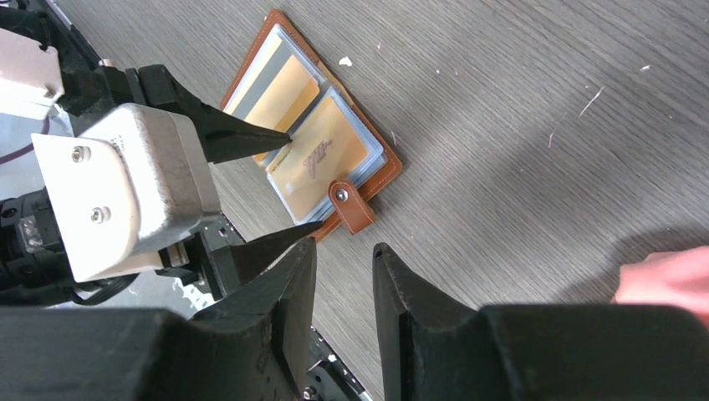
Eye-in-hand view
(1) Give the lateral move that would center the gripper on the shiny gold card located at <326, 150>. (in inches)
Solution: left 0.5
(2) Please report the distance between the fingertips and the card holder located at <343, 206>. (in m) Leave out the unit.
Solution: 0.098
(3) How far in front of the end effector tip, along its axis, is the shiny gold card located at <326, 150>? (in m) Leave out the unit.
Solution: 0.114
